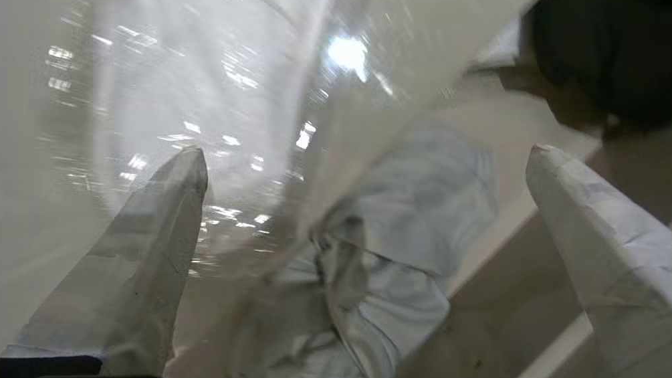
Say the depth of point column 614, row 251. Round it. Roughly 4 inches
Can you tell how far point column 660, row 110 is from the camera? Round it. Roughly 15 inches
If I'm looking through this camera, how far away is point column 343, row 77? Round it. Roughly 9 inches
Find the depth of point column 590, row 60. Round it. Roughly 15 inches
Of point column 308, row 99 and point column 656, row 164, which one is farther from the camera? Point column 656, row 164
